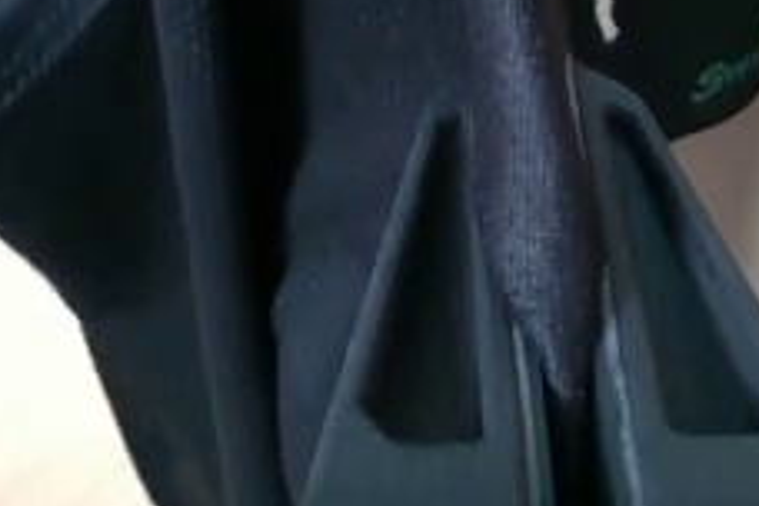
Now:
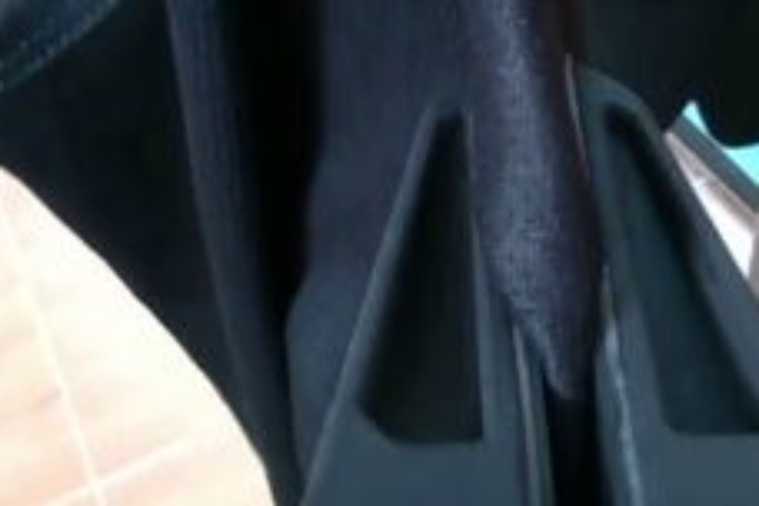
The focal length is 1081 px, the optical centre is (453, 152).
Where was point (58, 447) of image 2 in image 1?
out of view
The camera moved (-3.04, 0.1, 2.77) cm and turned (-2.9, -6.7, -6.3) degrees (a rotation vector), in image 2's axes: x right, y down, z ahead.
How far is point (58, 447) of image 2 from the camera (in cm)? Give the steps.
In image 1: out of view, so can't triangulate
Estimated depth ~ 128.0 cm
